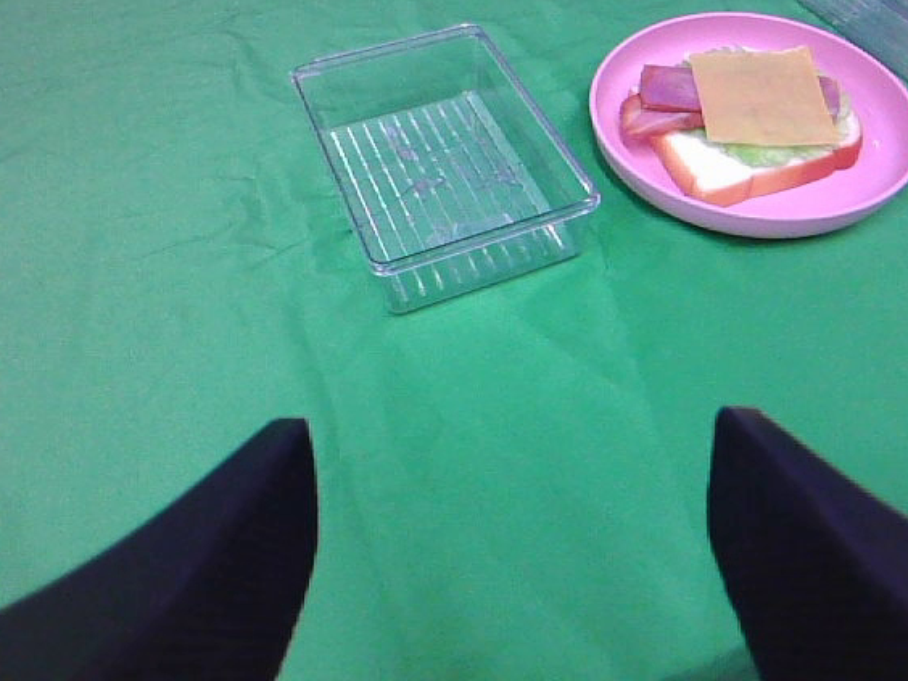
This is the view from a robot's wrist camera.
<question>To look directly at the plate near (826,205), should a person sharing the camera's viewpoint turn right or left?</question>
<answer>Right.</answer>
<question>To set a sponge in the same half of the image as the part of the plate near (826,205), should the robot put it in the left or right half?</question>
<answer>Right.</answer>
